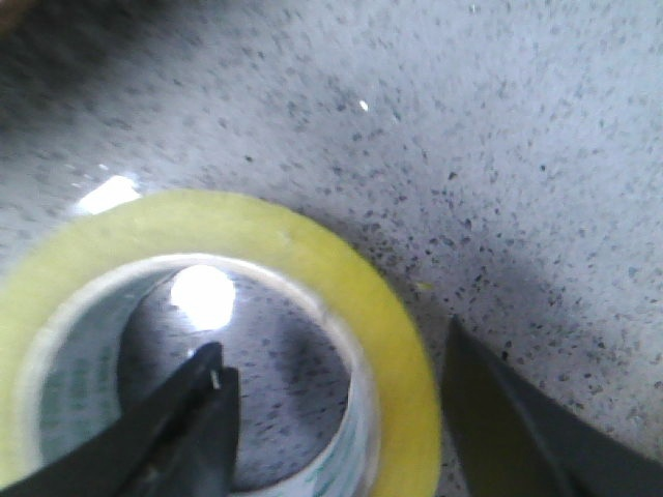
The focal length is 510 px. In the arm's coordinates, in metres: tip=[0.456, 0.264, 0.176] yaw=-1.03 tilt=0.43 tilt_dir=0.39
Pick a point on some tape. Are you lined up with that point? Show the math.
Tape: at (231, 227)
Spot straight below the gripper: (340, 373)
Gap right in the image ≈ -0.024 m
Gap up in the image ≈ 0.034 m
Image right, in the arm's axes = (cos(yaw), sin(yaw)) = (cos(-1.03), sin(-1.03)) = (0.515, -0.857)
Image up, in the arm's axes = (-sin(yaw), cos(yaw)) = (0.857, 0.515)
Move = gap right × image right + gap up × image up = -0.024 × (0.515, -0.857) + 0.034 × (0.857, 0.515) = (0.017, 0.038) m
Target = tip + move = (0.456, 0.264) + (0.017, 0.038) = (0.473, 0.302) m
Distance to move = √(0.017² + 0.038²) = 0.042 m
Lined up (within 0.02 m)? 0.042 ≥ 0.02, so no
